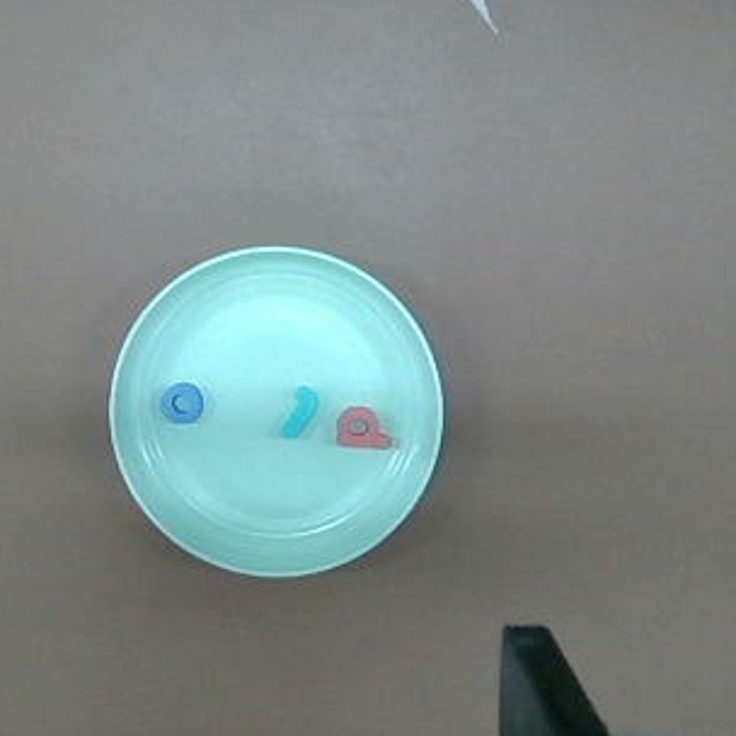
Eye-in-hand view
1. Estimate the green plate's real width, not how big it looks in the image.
197 millimetres.
